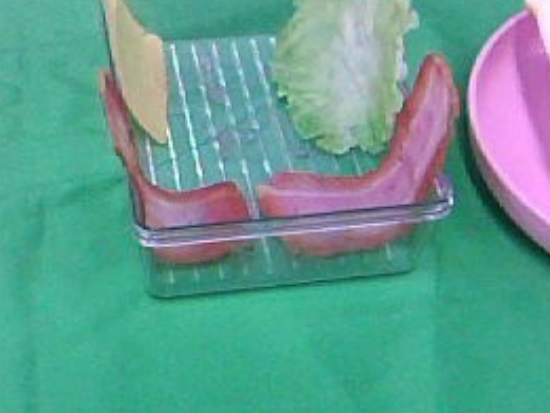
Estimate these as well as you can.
1. From the point at <475, 70>, how far is the point at <437, 129>? (in cm) No need to be exact. Spell it out.
nine centimetres
2. Give an estimate of the distance between the point at <279, 144> and the point at <150, 256>. (in cm) No need to be exact. Spell it out.
eleven centimetres
3. Camera-to-point at <437, 129> range? (in cm) No need to be exact. Spell it out.
forty-four centimetres
4. Between the point at <279, 144> and the point at <150, 256>, what's closest to the camera?
the point at <150, 256>
5. For this image, determine the depth of the point at <475, 70>. (in cm) No need to be exact. Spell it out.
fifty-two centimetres
6. Estimate how far from the lens the point at <131, 20> is. (in cm) No need to be exact. Spell it out.
fifty-one centimetres
7. distance from camera to the point at <239, 133>? (in cm) No need to be exact. Spell it out.
fifty-two centimetres
